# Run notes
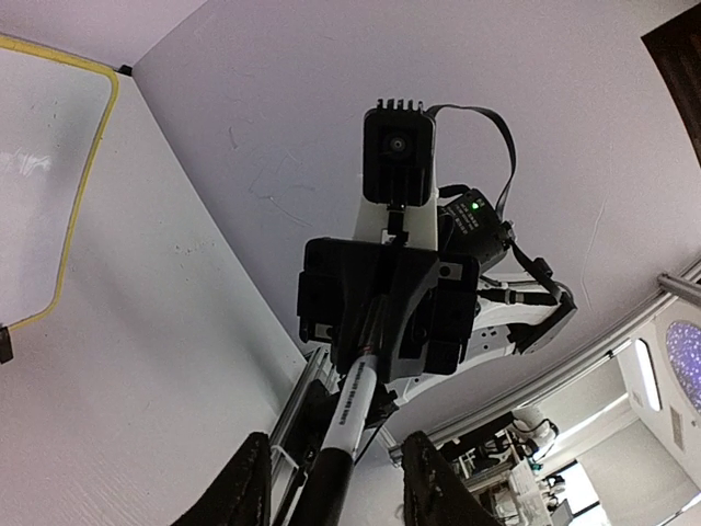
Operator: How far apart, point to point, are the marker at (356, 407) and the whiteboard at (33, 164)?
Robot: 0.239 metres
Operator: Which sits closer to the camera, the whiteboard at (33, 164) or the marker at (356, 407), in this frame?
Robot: The marker
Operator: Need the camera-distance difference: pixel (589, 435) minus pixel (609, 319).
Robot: 3.086 metres
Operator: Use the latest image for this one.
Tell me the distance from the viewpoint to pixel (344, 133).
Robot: 0.661 metres
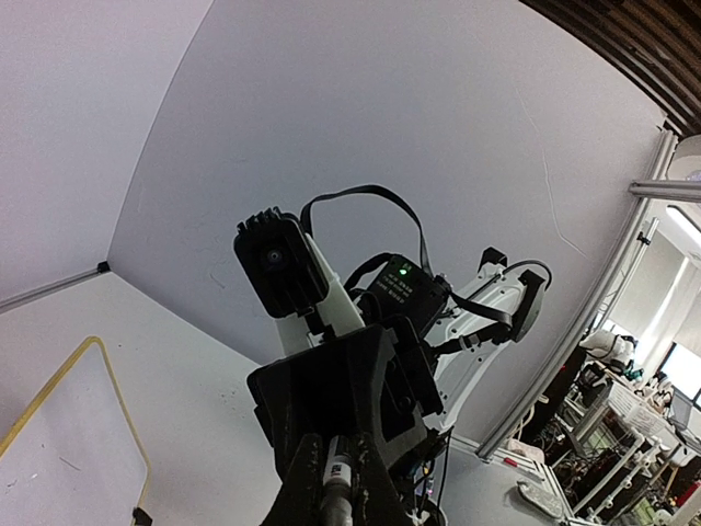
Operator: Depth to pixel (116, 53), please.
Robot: 0.531 metres
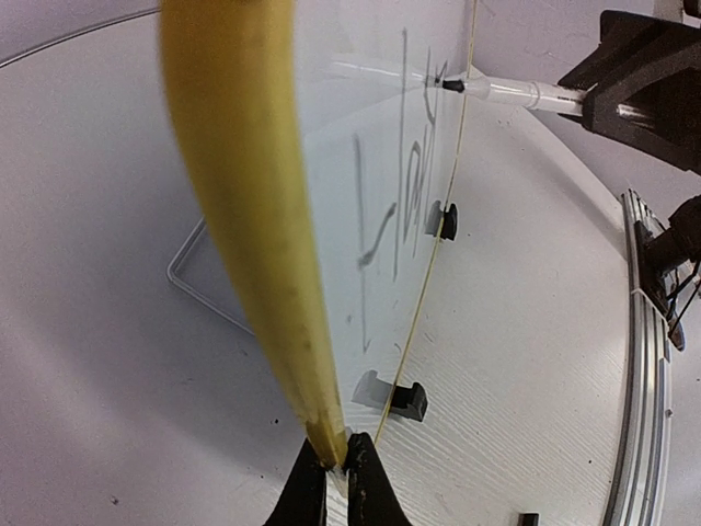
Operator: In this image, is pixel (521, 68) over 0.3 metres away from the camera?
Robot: Yes
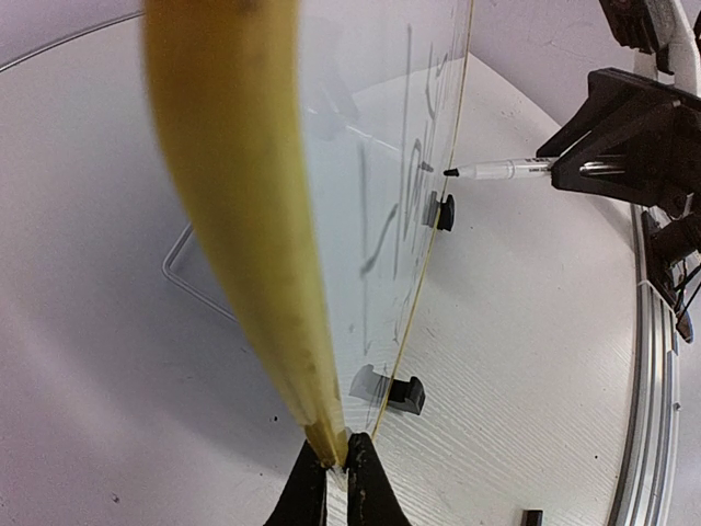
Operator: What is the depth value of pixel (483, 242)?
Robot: 0.320 metres
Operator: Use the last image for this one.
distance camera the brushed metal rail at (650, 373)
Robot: 0.312 metres
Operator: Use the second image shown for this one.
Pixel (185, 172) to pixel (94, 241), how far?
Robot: 0.284 metres
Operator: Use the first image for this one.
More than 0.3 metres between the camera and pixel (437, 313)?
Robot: No
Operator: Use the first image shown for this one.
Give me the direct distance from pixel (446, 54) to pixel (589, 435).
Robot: 5.128 metres
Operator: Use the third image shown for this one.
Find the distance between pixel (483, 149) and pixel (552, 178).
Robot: 0.143 metres
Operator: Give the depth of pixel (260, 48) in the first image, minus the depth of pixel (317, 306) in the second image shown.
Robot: 0.452 metres
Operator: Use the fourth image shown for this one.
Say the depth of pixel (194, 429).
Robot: 0.171 metres
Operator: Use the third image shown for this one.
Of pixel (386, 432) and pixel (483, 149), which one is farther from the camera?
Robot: Pixel (483, 149)
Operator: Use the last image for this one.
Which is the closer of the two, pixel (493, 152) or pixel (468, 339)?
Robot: Pixel (468, 339)
